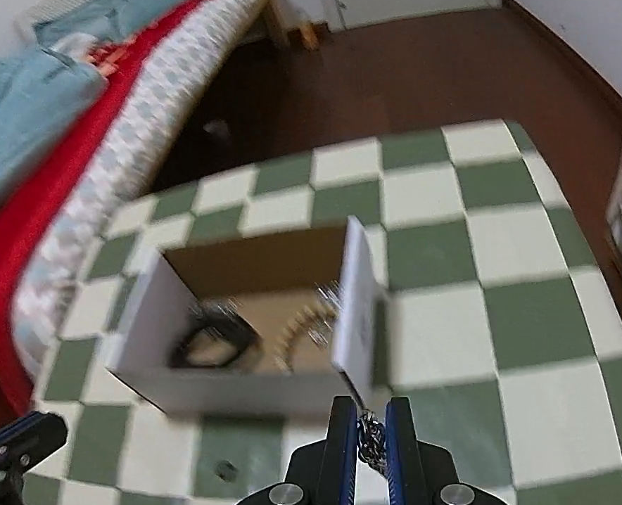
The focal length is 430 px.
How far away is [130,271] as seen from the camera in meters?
0.48

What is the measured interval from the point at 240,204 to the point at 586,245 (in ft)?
1.19

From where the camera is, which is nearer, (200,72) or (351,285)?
(351,285)

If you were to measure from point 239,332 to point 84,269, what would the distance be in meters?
0.31

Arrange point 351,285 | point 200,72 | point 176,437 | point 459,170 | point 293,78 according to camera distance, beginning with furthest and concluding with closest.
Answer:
point 293,78 → point 200,72 → point 459,170 → point 176,437 → point 351,285

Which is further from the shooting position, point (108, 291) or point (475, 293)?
point (108, 291)

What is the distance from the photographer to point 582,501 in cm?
19.2

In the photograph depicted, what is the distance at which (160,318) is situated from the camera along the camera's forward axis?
35.3 cm

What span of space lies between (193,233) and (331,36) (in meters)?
2.04

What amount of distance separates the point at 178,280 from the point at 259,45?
7.294ft

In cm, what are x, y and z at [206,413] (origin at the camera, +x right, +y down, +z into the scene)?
(-8.6, 12.4, 32.0)

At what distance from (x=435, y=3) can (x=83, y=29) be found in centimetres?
186.5

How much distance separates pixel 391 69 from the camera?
164.5 cm

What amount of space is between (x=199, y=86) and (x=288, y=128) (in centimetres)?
52.8

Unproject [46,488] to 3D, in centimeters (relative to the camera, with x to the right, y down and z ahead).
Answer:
(-26.5, 21.3, 31.6)

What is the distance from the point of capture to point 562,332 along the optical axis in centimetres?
27.3

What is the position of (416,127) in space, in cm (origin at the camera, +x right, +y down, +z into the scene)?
(32.0, -39.8, 130.1)

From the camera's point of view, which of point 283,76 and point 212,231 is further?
point 283,76

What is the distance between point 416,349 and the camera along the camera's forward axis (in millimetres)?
305

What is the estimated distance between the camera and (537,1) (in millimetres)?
1486

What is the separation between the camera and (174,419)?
0.33 m

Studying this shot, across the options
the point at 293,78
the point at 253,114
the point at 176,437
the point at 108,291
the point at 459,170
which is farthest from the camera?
the point at 293,78

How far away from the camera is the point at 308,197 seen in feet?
1.52
